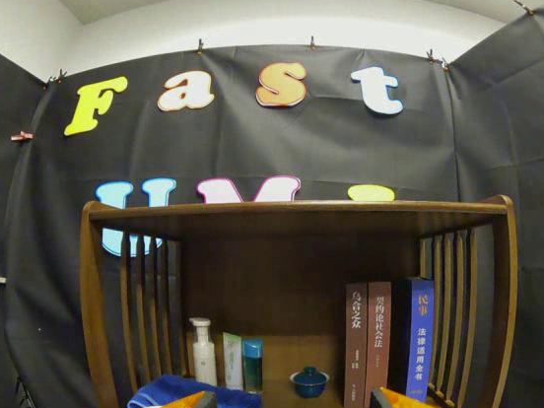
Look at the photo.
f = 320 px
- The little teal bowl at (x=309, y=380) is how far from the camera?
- About 49.9cm
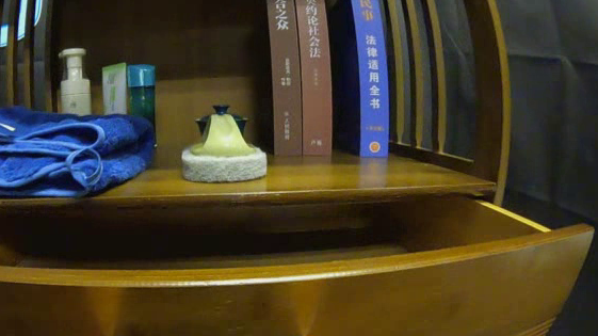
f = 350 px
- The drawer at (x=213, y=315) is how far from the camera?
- About 11.7cm
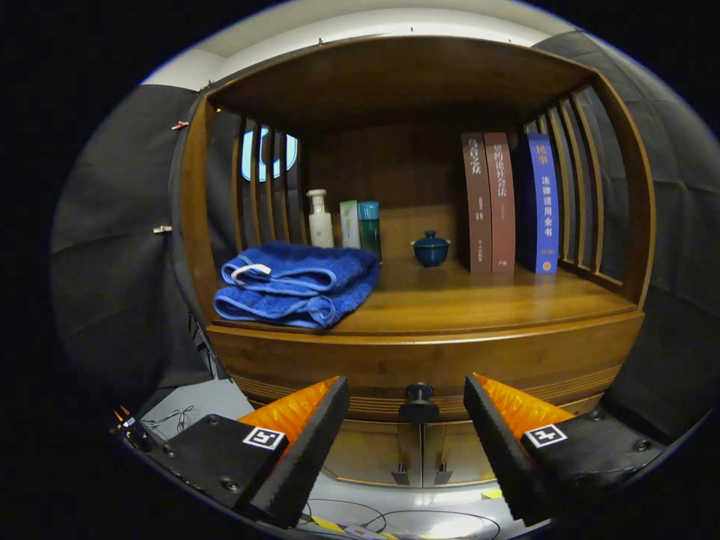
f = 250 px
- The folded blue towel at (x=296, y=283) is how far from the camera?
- About 25.9cm
